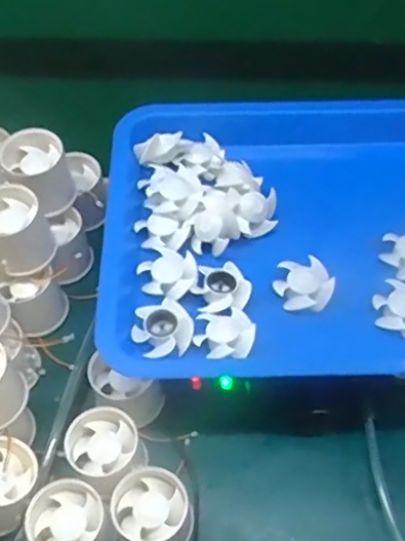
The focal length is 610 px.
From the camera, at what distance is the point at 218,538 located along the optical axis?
42.5 centimetres

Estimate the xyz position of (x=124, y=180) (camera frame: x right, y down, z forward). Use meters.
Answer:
(-0.064, -0.073, 0.510)

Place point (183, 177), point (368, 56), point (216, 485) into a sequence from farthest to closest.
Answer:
1. point (368, 56)
2. point (183, 177)
3. point (216, 485)

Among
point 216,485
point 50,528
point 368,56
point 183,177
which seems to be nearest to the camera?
point 50,528

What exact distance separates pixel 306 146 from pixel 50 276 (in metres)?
0.25

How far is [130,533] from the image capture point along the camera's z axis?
0.40 m

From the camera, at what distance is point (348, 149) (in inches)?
21.63

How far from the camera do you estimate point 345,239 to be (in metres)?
0.50

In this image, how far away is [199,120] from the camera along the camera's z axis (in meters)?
0.54

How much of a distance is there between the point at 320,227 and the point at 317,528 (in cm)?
24.0

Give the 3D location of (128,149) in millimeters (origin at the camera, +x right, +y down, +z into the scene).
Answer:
(-62, -100, 523)

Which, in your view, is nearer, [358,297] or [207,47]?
[358,297]

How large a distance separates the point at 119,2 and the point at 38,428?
69.2 cm

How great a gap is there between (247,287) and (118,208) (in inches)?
4.99

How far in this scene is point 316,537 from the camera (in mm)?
427

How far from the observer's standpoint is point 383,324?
44.3cm

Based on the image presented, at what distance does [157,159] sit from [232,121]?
74 millimetres

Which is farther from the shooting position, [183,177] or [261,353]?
[183,177]

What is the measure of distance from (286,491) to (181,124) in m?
0.32

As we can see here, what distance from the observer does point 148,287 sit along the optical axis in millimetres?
463

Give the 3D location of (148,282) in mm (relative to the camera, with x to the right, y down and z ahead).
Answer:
(-41, 10, 465)

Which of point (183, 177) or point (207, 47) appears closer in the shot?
point (183, 177)

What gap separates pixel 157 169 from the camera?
0.53m
